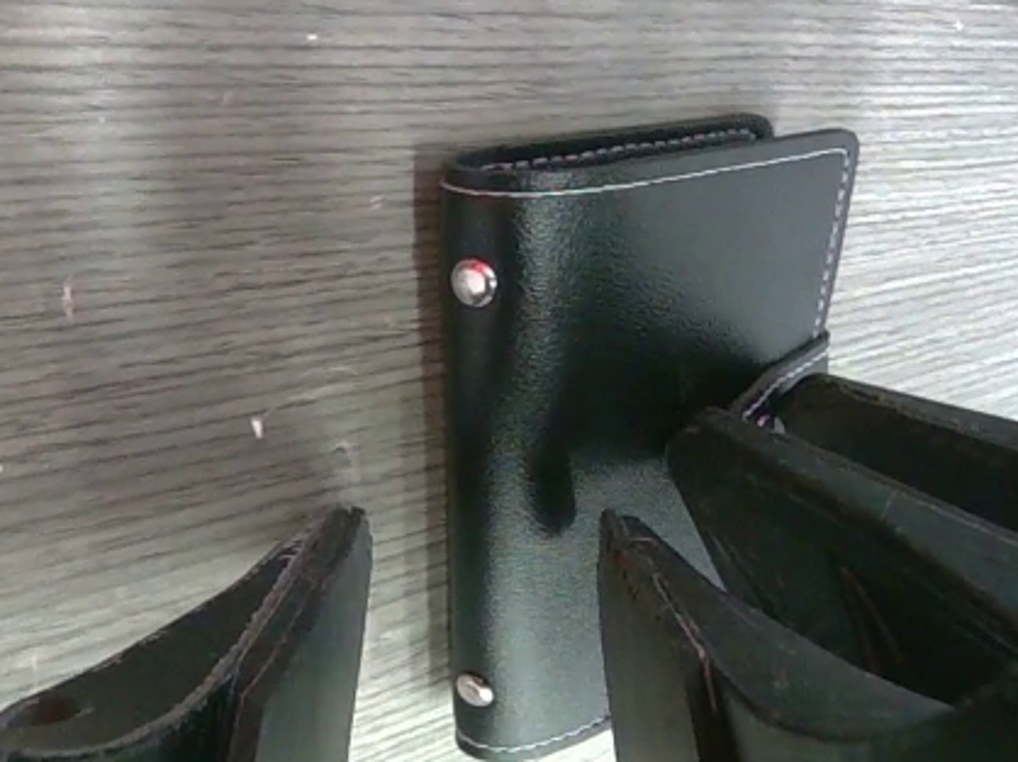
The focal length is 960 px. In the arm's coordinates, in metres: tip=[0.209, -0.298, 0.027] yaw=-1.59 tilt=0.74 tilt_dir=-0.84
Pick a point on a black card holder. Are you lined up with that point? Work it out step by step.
Black card holder: at (634, 269)
Going straight down, the gripper lands at: (462, 524)
Offset right in the picture: about 0.026 m
Offset up in the picture: about 0.040 m
Picture right, in the arm's axes = (cos(yaw), sin(yaw)) = (cos(-1.59), sin(-1.59)) = (-0.019, -1.000)
Picture up, in the arm's axes = (-sin(yaw), cos(yaw)) = (1.000, -0.019)
Move = offset right * picture right + offset up * picture up = 0.026 * (-0.019, -1.000) + 0.040 * (1.000, -0.019) = (0.040, -0.027) m
Goal = tip + move = (0.209, -0.298) + (0.040, -0.027) = (0.249, -0.325) m
Length of the move = sqrt(0.040^2 + (-0.027)^2) = 0.048 m
Lined up (within 0.02 m)? 0.048 >= 0.02, so no
